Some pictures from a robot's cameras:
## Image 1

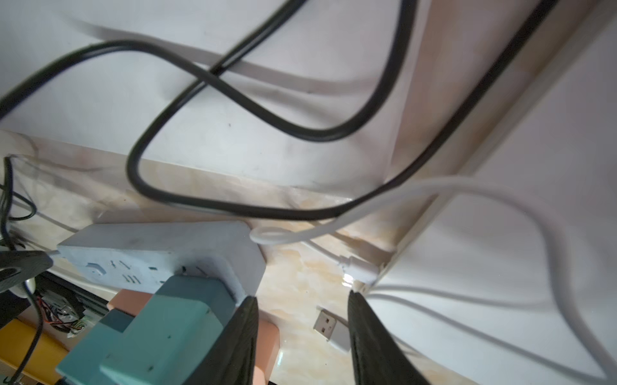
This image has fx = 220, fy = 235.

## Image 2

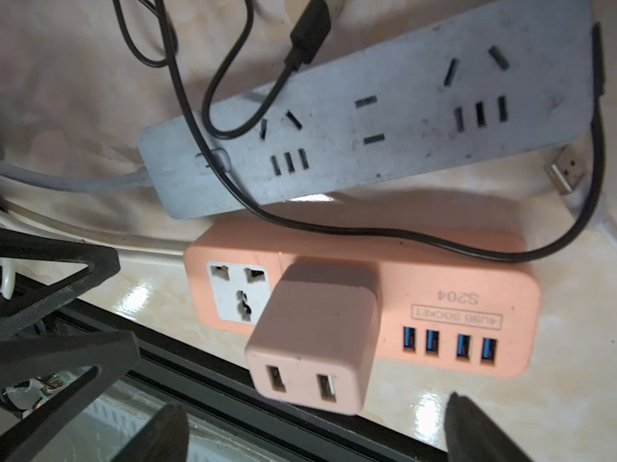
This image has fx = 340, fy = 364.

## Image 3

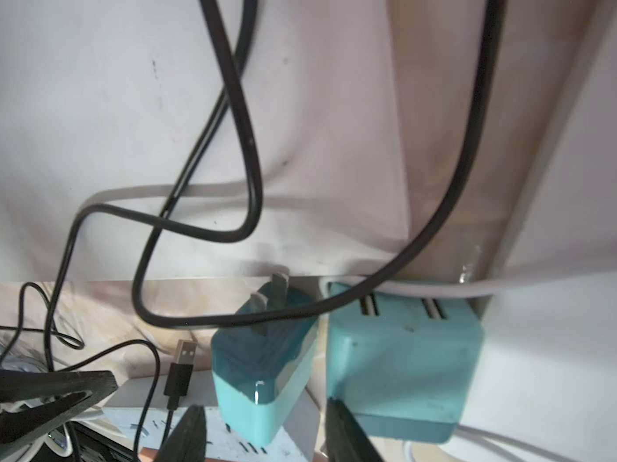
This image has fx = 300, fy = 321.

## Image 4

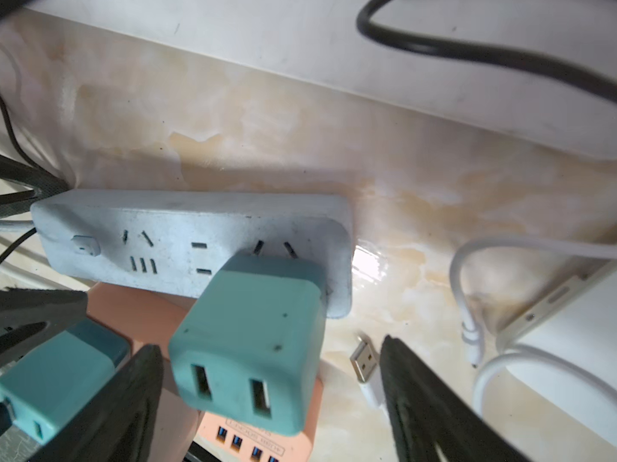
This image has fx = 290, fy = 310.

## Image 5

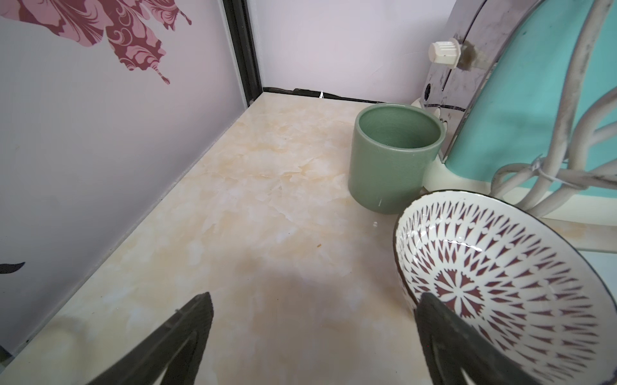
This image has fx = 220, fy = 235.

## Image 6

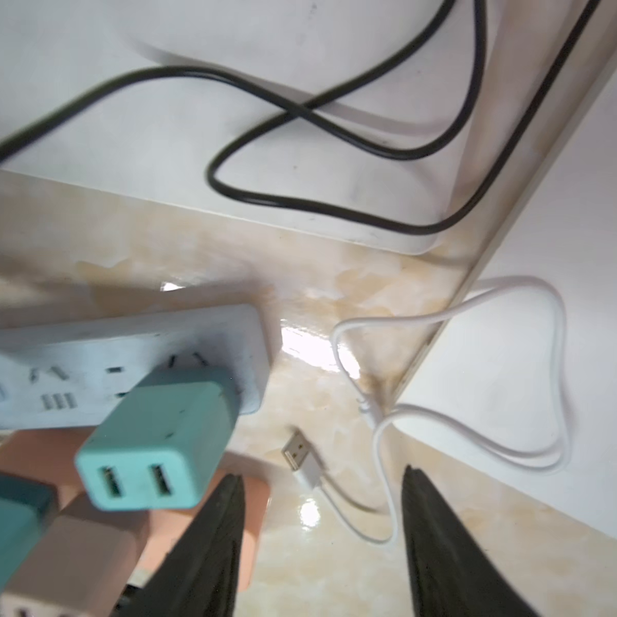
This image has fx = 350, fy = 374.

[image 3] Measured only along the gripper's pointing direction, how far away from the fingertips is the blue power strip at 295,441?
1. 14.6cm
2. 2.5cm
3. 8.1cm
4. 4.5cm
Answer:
2
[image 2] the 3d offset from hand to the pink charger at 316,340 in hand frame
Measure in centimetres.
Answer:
left 0.0cm, up 0.6cm, forward 2.3cm
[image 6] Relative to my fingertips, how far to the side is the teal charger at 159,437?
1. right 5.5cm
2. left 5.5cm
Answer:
2
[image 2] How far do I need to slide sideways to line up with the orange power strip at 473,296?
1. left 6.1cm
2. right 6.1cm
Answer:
2
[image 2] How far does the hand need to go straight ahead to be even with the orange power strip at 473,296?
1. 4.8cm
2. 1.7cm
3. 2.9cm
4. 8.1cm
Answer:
1
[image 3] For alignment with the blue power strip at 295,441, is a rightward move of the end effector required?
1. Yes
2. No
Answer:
1
